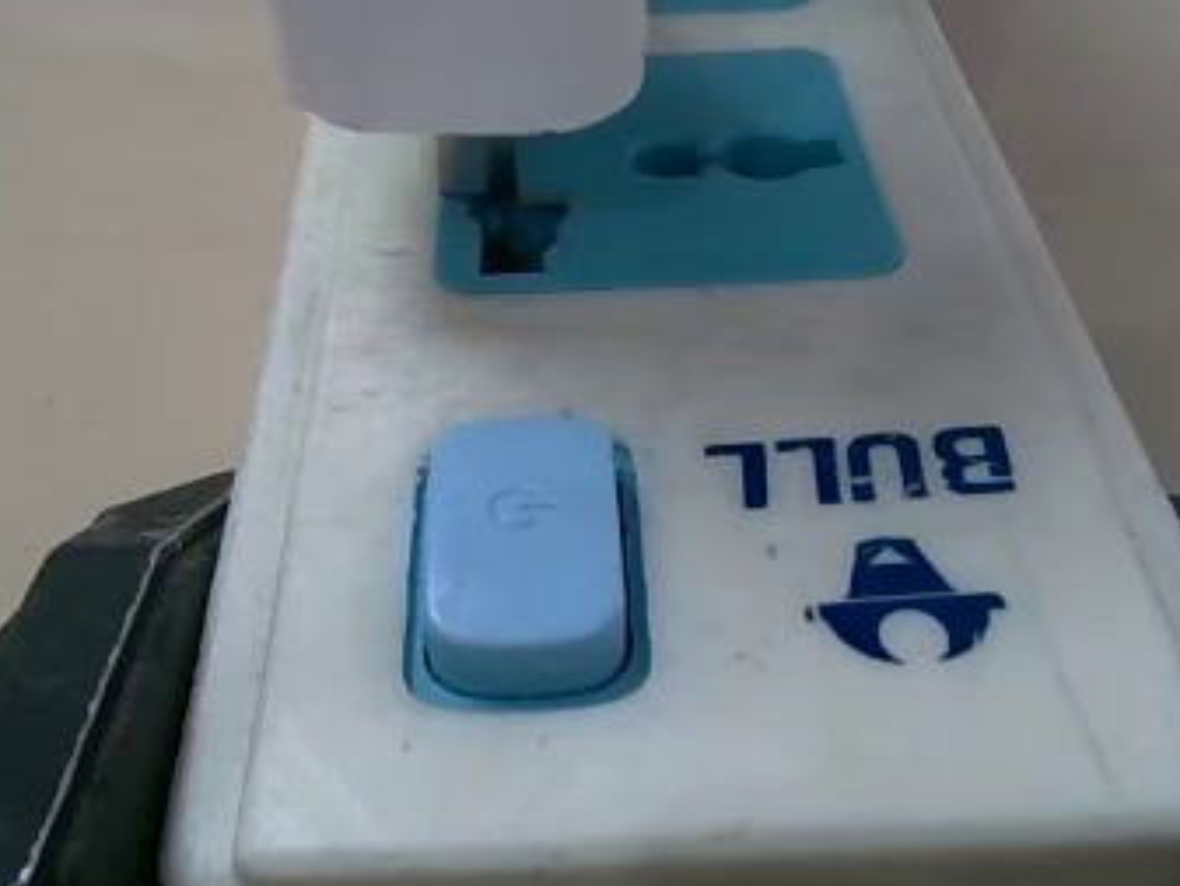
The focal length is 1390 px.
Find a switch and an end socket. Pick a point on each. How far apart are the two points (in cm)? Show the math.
Switch: pixel (519, 555), depth ≈ 7.0 cm
End socket: pixel (670, 169), depth ≈ 10.7 cm
Gap across the image ≈ 2.7 cm
Depth gap = 10.7 − 7.0 = 3.7 cm
Total distance = √(gap across the image² + depth gap²) = √(2.7² + 3.7²) = 4.6 cm
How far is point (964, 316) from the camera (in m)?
0.087
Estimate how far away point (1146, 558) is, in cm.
7.2
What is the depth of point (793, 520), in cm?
7.5
